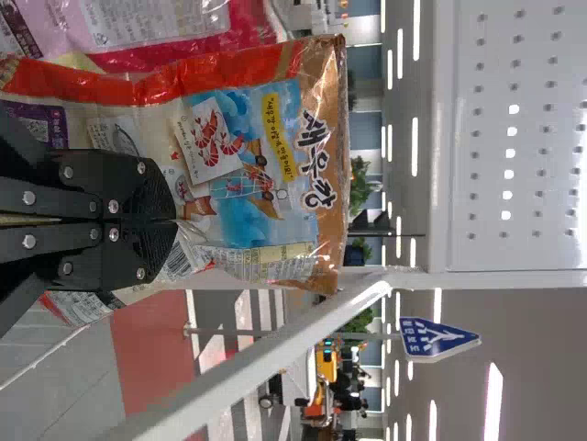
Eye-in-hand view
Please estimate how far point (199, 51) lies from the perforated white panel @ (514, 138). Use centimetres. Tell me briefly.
The distance of point (199, 51) from the perforated white panel @ (514, 138) is about 25.1 centimeters.

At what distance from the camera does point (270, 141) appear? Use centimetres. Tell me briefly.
The camera sees point (270, 141) at a depth of 18.1 centimeters.

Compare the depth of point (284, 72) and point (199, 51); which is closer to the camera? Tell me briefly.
The nearer to the camera, of point (284, 72) and point (199, 51), is point (284, 72).

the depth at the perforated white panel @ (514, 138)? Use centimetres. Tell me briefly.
Relative to the camera, the perforated white panel @ (514, 138) sits at a depth of 27.4 centimeters.

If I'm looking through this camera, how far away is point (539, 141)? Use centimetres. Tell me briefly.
Point (539, 141) sits 27.3 centimeters from the camera.

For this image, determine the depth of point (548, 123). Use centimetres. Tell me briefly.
The camera sees point (548, 123) at a depth of 26.8 centimeters.

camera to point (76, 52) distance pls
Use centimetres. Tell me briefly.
Point (76, 52) is at a depth of 25.6 centimeters.

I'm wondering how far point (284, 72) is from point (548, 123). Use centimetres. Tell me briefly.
The vector from point (548, 123) to point (284, 72) has a length of 21.3 centimeters.

